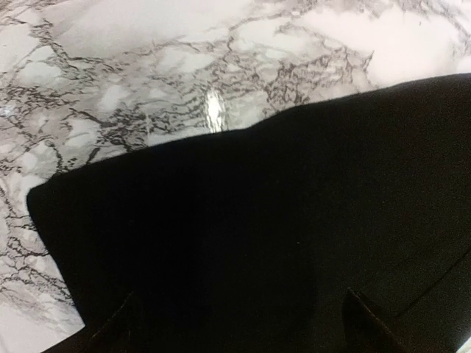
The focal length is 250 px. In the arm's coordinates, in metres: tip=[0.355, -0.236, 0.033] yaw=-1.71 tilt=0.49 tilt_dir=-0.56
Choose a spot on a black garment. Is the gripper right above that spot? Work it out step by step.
Black garment: at (226, 242)
Spot straight below the gripper: (233, 290)
Offset right in the picture ≈ -0.002 m
Offset up in the picture ≈ 0.025 m
Picture right, in the arm's axes = (cos(yaw), sin(yaw)) = (cos(-1.71), sin(-1.71)) = (-0.139, -0.990)
Picture up, in the arm's axes = (-sin(yaw), cos(yaw)) = (0.990, -0.139)
Move = offset right × picture right + offset up × picture up = -0.002 × (-0.139, -0.990) + 0.025 × (0.990, -0.139) = (0.025, -0.001) m
Target = tip + move = (0.355, -0.236) + (0.025, -0.001) = (0.380, -0.237) m
Distance to move = √(0.025² + (-0.001)²) = 0.025 m
Lined up (within 0.02 m)? 0.025 ≥ 0.02, so no
